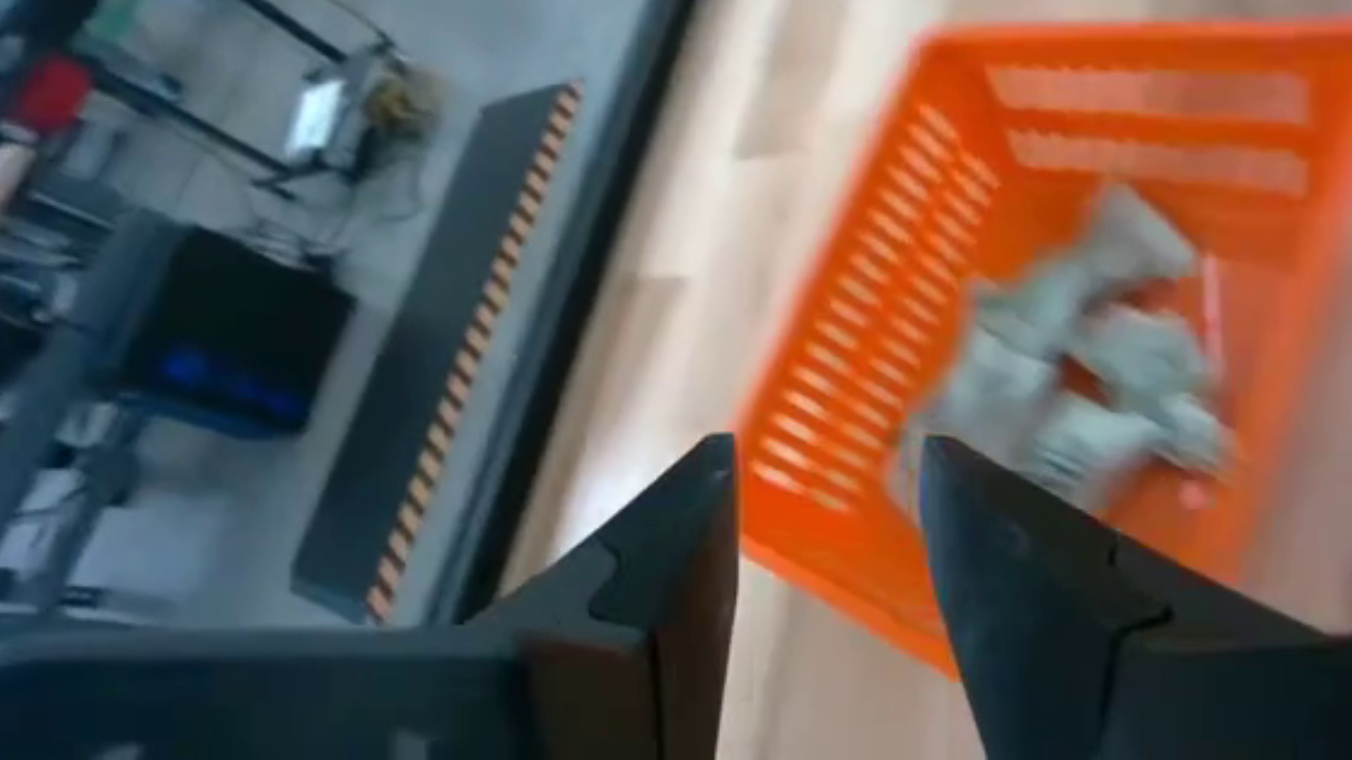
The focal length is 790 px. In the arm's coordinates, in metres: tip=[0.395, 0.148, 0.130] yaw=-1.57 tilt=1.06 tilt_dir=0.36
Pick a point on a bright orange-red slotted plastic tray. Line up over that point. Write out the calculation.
Bright orange-red slotted plastic tray: pixel (1222, 112)
Going straight down, the gripper lands at: (1067, 641)
Offset right in the image ≈ 0.074 m
Offset up in the image ≈ 0.110 m
Image right, in the arm's axes = (cos(yaw), sin(yaw)) = (cos(-1.57), sin(-1.57)) = (0.001, -1.000)
Image up, in the arm's axes = (-sin(yaw), cos(yaw)) = (1.000, 0.001)
Move = offset right × image right + offset up × image up = 0.074 × (0.001, -1.000) + 0.110 × (1.000, 0.001) = (0.110, -0.074) m
Goal = tip + move = (0.395, 0.148) + (0.110, -0.074) = (0.505, 0.074) m
Distance to move = √(0.110² + (-0.074)²) = 0.133 m
Already lined up (within 0.02 m)? 0.133 ≥ 0.02, so no
